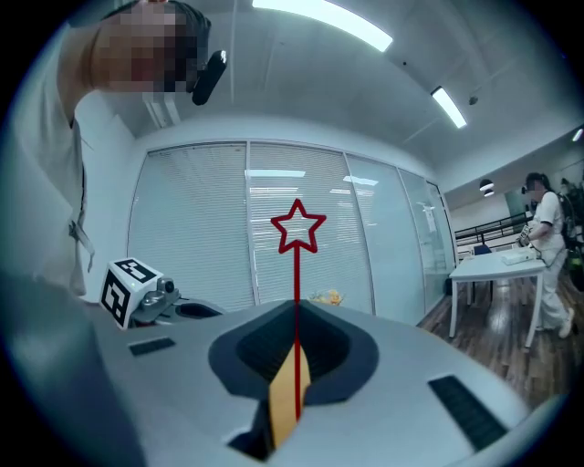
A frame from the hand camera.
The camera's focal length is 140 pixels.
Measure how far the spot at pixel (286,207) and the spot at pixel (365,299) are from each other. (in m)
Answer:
1.159 m.
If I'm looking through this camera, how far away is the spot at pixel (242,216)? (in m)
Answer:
1.033 m.
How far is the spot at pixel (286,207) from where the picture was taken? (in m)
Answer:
1.147 m.
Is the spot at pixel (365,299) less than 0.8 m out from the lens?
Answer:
No.
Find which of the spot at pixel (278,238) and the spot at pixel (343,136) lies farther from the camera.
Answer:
The spot at pixel (343,136).
